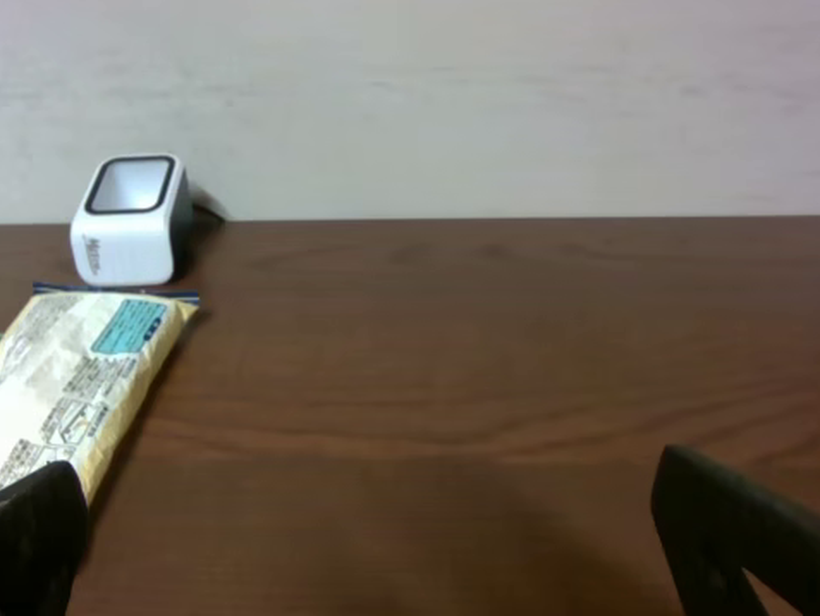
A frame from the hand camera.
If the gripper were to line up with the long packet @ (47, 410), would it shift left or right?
Easy: left.
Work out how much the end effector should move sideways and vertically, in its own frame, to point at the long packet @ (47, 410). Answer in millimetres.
You'd move 180 millimetres left and 117 millimetres down.
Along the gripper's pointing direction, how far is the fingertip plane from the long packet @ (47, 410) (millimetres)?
192 millimetres from the fingertips.
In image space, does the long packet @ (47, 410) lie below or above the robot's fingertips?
In the picture, the long packet @ (47, 410) is above the robot's fingertips.
